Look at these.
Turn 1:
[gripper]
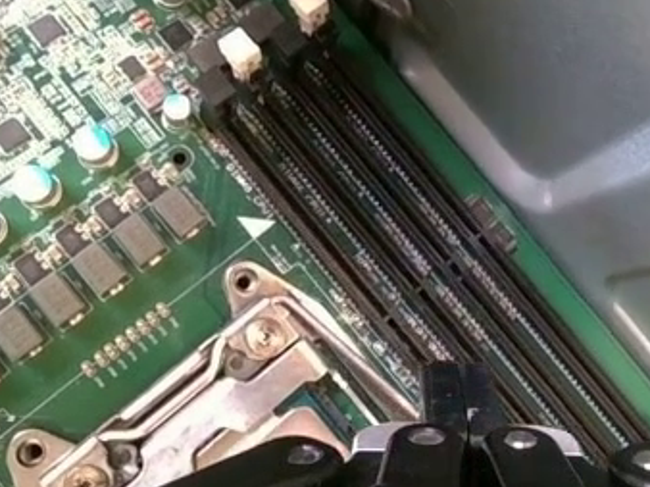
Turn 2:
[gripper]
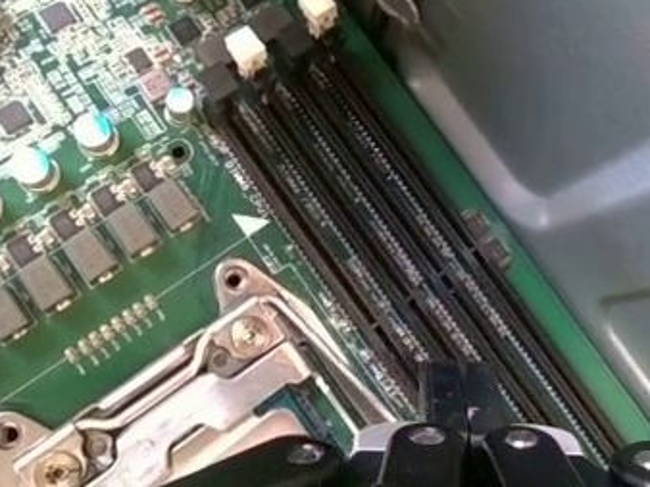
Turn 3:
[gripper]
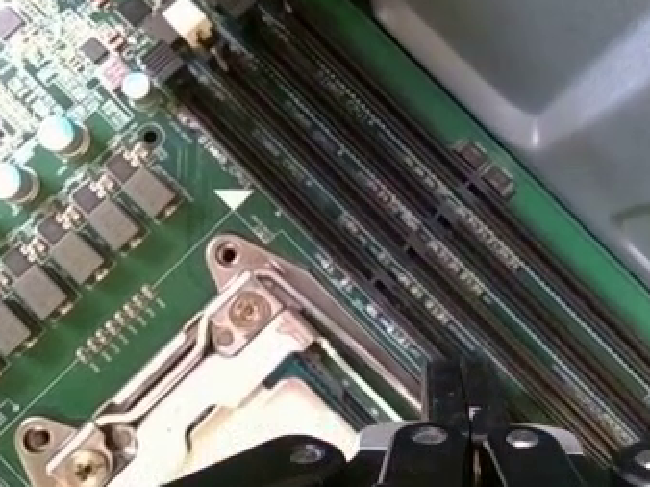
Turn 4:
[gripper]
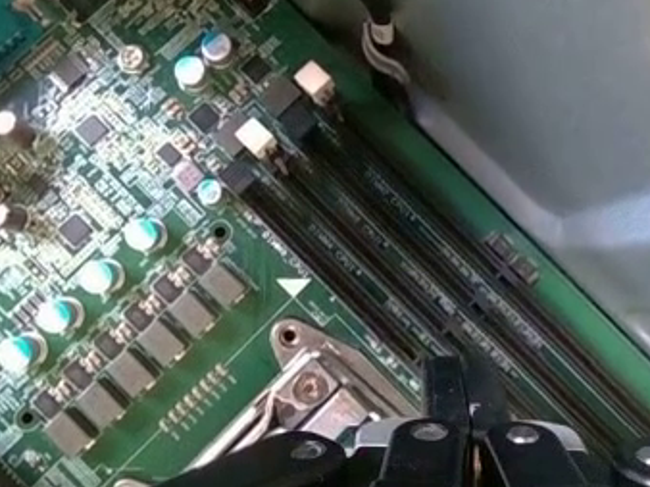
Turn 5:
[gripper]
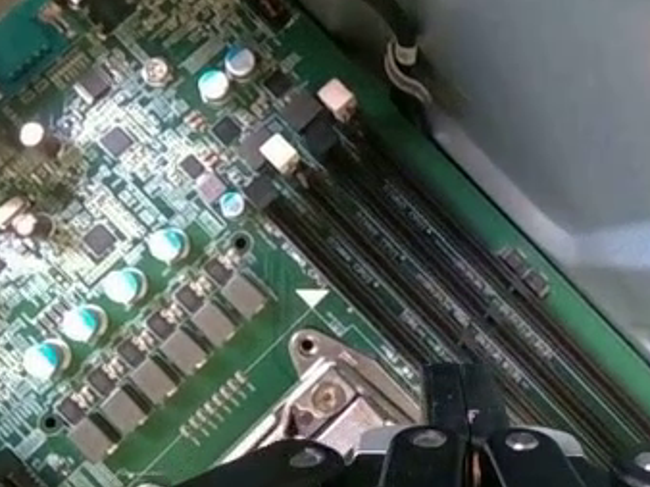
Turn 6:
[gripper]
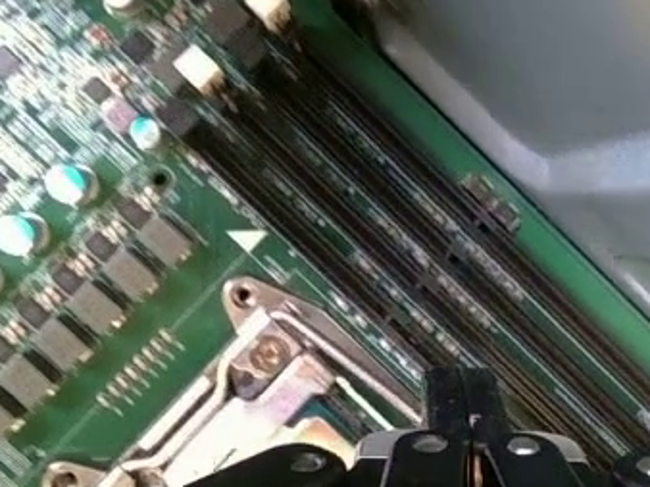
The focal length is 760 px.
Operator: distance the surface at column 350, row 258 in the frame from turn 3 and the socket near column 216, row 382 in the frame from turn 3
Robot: 3.9 cm
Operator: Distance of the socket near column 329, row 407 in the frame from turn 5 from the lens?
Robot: 19.9 cm
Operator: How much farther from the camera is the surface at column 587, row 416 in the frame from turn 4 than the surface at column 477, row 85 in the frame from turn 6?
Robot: 3.2 cm
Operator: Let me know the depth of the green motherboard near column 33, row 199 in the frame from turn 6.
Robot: 17.4 cm
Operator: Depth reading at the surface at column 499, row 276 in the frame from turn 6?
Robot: 17.9 cm
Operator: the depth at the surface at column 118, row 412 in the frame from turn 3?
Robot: 16.9 cm
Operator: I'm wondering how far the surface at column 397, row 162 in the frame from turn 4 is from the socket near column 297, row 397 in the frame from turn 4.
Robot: 6.6 cm
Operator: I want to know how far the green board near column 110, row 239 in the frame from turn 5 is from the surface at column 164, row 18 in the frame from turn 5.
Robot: 6.2 cm
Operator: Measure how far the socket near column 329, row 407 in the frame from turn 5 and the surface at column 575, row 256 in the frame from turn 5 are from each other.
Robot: 7.5 cm
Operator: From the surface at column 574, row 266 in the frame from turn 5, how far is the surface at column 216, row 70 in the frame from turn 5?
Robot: 10.8 cm
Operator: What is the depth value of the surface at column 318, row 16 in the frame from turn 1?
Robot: 17.3 cm
